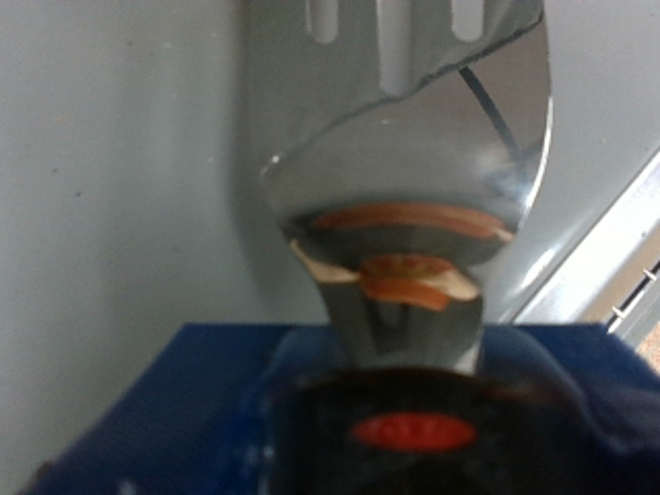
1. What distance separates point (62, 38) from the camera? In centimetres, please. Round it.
14
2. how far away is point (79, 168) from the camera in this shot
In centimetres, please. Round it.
13
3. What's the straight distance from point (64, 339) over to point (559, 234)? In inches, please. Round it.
4
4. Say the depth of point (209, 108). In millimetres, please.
131
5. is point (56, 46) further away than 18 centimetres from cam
no
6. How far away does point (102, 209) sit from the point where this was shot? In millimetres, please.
129
